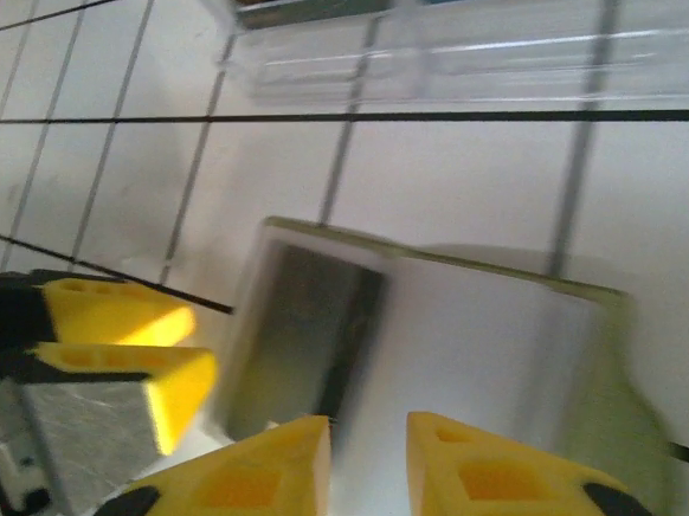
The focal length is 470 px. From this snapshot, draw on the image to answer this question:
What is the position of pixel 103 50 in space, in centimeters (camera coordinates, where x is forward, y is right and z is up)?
(35.6, -18.1, 15.6)

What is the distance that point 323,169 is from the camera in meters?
0.22

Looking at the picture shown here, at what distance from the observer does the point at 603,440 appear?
13.4 cm

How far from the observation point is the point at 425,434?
7.8 centimetres

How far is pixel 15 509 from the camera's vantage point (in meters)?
0.15

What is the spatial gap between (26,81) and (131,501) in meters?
0.48

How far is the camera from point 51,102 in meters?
0.39

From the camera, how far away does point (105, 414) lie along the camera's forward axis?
0.496 feet

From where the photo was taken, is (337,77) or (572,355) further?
(337,77)

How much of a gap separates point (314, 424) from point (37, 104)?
436 mm

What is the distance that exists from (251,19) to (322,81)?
1.66 inches

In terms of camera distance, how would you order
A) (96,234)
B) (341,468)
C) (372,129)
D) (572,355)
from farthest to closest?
(96,234) → (372,129) → (341,468) → (572,355)

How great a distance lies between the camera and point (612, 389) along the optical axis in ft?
0.45

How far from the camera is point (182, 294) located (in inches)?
9.88

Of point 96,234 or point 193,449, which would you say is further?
point 96,234

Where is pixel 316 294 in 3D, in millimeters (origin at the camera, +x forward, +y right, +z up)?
(190, -11, -15)

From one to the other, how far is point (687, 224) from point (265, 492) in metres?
0.14

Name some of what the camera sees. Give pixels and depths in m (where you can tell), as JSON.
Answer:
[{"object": "dark card", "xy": [297, 333], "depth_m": 0.191}, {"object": "pale inner leaf", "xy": [475, 368], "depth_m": 0.158}, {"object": "clear plastic box", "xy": [475, 36]}]
